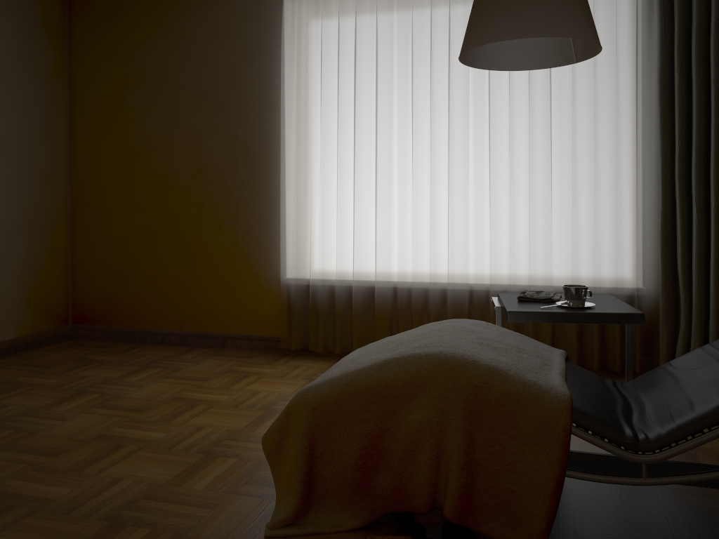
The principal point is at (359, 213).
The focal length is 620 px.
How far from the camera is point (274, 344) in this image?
3.97m

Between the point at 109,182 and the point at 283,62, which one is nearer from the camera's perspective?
the point at 283,62

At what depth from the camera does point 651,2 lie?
3.22m

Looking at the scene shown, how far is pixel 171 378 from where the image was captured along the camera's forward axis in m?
3.36

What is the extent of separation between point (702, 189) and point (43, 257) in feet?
13.1

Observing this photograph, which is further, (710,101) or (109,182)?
(109,182)

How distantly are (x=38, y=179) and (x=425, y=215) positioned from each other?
262 cm

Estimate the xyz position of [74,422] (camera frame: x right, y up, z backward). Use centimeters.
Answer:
(-123, -90, -267)

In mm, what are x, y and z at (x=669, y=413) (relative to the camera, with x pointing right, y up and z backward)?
(836, -538, -1673)

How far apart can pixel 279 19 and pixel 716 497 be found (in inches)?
131

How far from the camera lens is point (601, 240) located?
3.30 m

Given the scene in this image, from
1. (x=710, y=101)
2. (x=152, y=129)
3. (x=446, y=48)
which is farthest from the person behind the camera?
(x=152, y=129)

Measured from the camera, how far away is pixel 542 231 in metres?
3.39

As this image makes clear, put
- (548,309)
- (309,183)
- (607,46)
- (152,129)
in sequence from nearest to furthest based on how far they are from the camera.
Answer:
(548,309), (607,46), (309,183), (152,129)

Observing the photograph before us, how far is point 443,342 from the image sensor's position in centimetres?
186

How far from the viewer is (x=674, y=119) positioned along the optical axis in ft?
10.2

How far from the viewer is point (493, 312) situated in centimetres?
346

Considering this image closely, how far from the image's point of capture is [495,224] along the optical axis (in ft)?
11.3

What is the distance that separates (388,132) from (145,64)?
5.99 feet

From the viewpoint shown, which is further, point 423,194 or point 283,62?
point 283,62

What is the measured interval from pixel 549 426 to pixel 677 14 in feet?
7.59

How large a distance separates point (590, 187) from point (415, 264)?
3.44ft

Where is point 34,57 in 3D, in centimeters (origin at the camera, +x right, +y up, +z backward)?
(-218, 105, -415)
